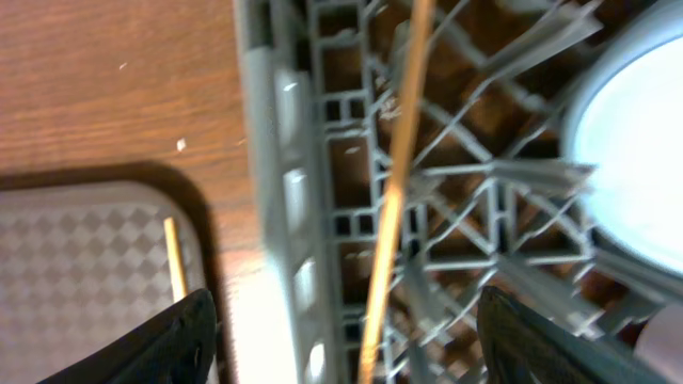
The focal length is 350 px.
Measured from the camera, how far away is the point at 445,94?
0.205 meters

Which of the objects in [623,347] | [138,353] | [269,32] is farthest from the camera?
[623,347]

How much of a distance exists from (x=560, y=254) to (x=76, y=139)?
12.40 inches

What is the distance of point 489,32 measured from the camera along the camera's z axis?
201mm

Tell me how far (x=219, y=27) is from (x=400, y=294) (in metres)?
0.203

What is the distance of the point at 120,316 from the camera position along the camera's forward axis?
24.1cm

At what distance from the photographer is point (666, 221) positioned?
128 mm

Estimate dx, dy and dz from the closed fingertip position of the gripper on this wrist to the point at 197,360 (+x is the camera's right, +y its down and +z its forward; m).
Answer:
(-0.034, 0.007, -0.010)

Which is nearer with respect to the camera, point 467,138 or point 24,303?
point 467,138

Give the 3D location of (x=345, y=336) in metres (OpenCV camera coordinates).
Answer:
(0.004, 0.090, 0.211)

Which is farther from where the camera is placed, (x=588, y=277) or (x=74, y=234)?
(x=74, y=234)

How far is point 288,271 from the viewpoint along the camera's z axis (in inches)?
4.94

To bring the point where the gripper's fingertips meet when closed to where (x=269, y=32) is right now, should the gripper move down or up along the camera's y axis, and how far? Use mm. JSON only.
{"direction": "up", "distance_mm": 92}

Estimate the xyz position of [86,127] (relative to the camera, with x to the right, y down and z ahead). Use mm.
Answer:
(-169, -42, 231)

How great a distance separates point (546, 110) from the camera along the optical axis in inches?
7.22

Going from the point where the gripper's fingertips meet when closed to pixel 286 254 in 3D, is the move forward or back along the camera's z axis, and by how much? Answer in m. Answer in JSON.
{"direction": "forward", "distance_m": 0.030}

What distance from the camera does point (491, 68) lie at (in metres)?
0.177

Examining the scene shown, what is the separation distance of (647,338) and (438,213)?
0.409ft

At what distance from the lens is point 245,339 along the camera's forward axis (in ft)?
0.776

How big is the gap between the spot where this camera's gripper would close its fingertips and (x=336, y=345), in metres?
0.127

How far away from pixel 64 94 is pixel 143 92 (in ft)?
0.185

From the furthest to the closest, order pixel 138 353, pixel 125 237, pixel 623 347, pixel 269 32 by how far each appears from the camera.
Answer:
1. pixel 125 237
2. pixel 623 347
3. pixel 269 32
4. pixel 138 353

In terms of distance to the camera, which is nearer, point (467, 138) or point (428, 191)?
point (428, 191)

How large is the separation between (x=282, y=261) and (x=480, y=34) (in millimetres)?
174

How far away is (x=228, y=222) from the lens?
0.229 m

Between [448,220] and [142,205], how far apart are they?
196 mm

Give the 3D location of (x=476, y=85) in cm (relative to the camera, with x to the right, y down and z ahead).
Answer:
(7.7, -5.8, 19.3)
